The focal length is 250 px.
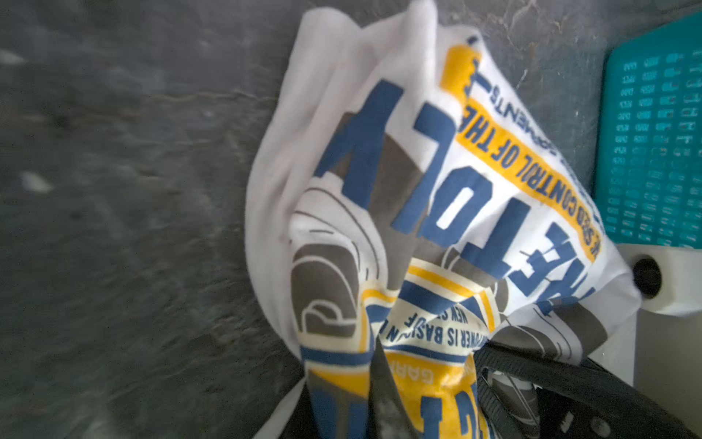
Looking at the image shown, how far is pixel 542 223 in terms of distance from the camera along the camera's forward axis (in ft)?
0.293

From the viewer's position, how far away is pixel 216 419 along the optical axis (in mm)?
83

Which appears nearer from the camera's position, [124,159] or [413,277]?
[124,159]

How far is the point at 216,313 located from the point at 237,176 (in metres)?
0.041

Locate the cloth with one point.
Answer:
(399, 171)

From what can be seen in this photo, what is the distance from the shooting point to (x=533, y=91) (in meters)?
0.169

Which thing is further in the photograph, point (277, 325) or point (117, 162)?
point (277, 325)

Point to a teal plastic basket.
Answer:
(653, 132)

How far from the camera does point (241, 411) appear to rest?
8.8 cm

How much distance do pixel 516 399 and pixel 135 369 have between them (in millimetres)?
163

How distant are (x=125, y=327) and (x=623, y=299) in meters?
0.204

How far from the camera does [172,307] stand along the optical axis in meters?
0.071

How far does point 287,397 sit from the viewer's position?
77mm

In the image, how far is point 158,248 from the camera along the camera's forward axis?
0.067 metres

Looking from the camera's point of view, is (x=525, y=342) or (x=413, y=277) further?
(x=525, y=342)

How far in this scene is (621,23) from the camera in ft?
0.820

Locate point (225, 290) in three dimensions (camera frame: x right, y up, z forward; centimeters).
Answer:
(-4.0, -2.4, 7.9)

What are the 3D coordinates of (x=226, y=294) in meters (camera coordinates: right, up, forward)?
(-0.040, -0.025, 0.079)

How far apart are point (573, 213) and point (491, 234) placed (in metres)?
0.038
